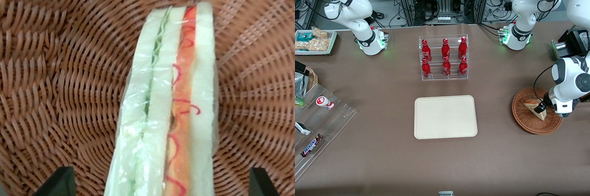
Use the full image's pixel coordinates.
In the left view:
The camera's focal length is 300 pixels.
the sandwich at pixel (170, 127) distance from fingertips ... 28 millimetres
